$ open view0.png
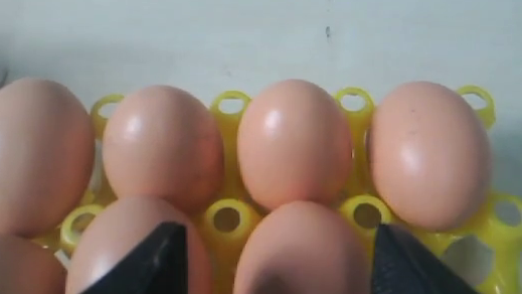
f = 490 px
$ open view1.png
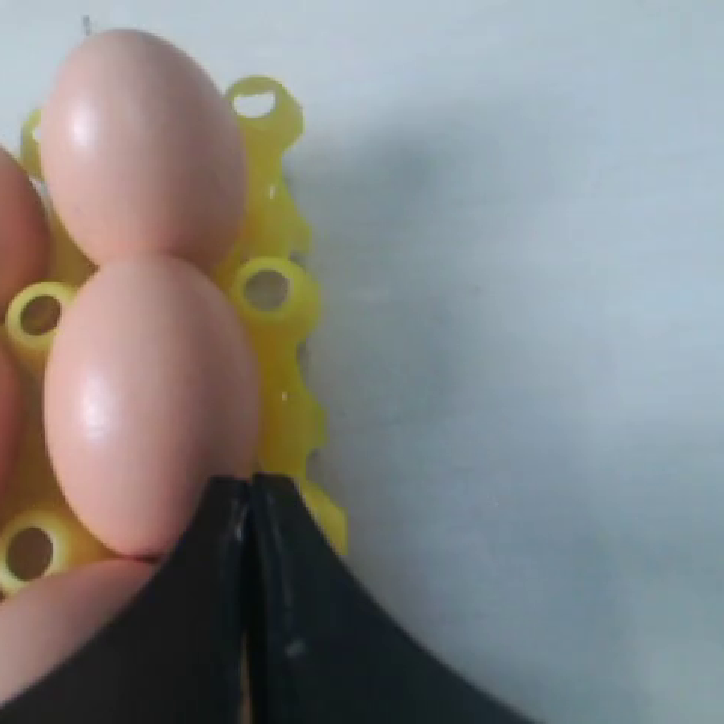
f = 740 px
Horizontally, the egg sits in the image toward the left.
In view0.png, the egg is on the right.
